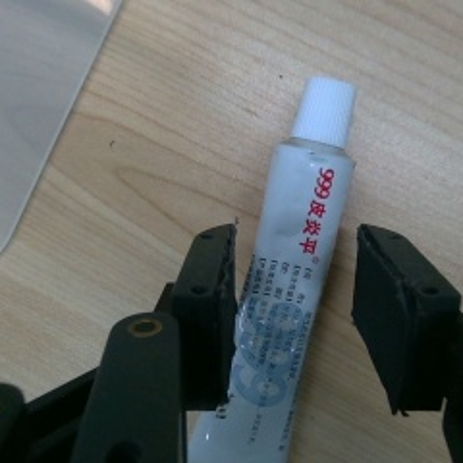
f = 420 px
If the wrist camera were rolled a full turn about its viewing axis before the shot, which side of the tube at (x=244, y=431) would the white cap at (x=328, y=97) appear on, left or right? right
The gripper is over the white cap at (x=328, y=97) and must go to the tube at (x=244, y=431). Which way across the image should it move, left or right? left
